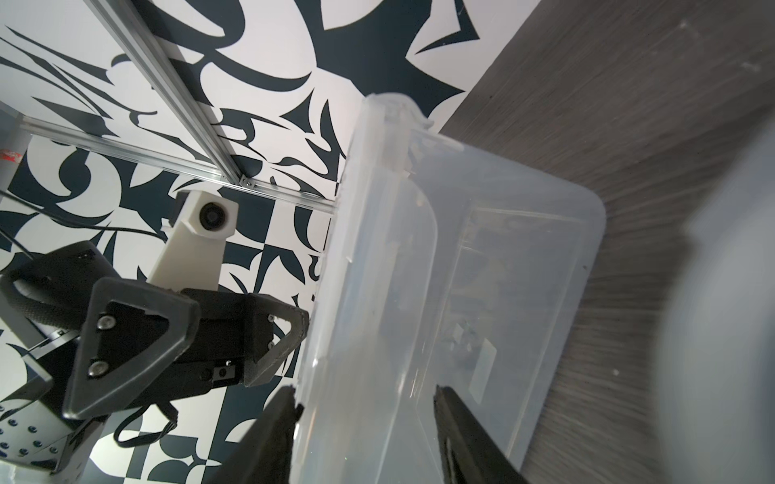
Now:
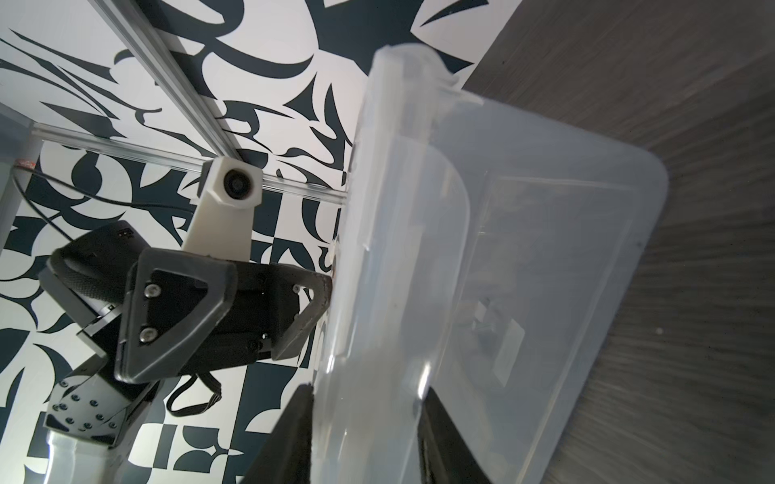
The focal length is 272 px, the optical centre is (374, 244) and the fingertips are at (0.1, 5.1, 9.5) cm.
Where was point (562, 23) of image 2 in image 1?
[540, 70]
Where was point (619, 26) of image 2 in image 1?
[588, 83]
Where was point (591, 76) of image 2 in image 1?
[565, 124]
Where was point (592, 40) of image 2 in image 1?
[565, 91]
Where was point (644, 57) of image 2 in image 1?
[607, 114]
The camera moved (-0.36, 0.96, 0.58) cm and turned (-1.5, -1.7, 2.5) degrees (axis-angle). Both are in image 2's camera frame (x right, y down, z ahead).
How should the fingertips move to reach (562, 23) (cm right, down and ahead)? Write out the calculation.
Match in image 1: (540, 70)
Lens distortion: small, but non-square pixels can throw off triangulation
Depth by eye ≈ 16.3 cm
Right of the camera ≈ 11.3 cm
Down from the camera ≈ -12.4 cm
Offset = (right, down, depth) − fingertips = (11.3, -12.4, 16.3) − (0.1, 5.1, 9.5) = (11.2, -17.5, 6.8) cm
If I closed now, would that point be between the fingertips? no
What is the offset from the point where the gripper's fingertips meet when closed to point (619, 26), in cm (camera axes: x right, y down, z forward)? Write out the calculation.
Match in image 1: (588, 83)
Lens distortion: small, but non-square pixels can throw off triangulation
Depth by eye ≈ 12.5 cm
Right of the camera ≈ 11.3 cm
Down from the camera ≈ -9.3 cm
Offset = (right, down, depth) − fingertips = (11.3, -9.3, 12.5) − (0.1, 5.1, 9.5) = (11.2, -14.4, 3.0) cm
If I closed now, would that point be between the fingertips? no
